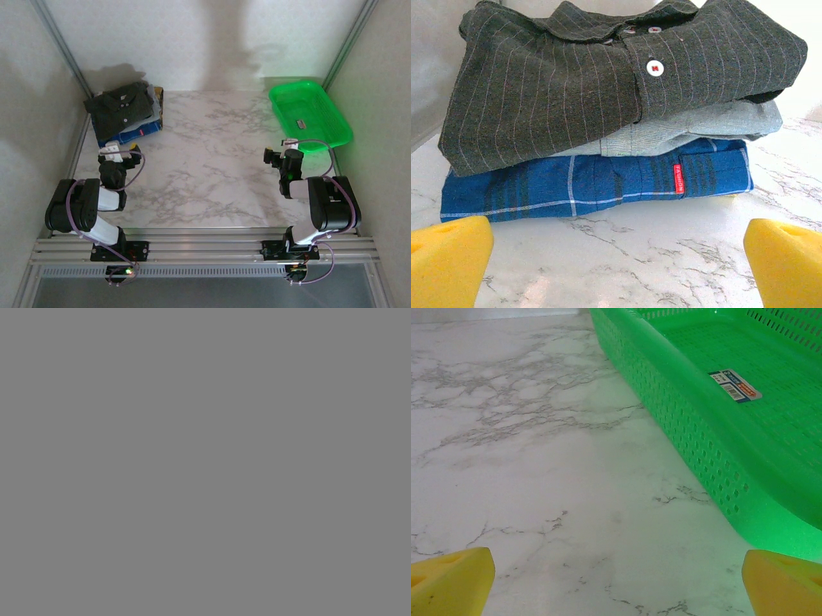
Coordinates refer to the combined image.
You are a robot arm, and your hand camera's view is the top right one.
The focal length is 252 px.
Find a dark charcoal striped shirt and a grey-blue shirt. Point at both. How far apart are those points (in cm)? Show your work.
Dark charcoal striped shirt: pixel (604, 83), depth ≈ 16.6 cm
Grey-blue shirt: pixel (700, 126), depth ≈ 20.2 cm
Gap across the image ≈ 8.0 cm
Depth gap = 20.2 − 16.6 = 3.6 cm
Total distance = √(gap across the image² + depth gap²) = √(8.0² + 3.6²) = 8.8 cm
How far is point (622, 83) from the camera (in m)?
0.164
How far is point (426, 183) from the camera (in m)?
0.233
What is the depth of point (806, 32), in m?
0.388
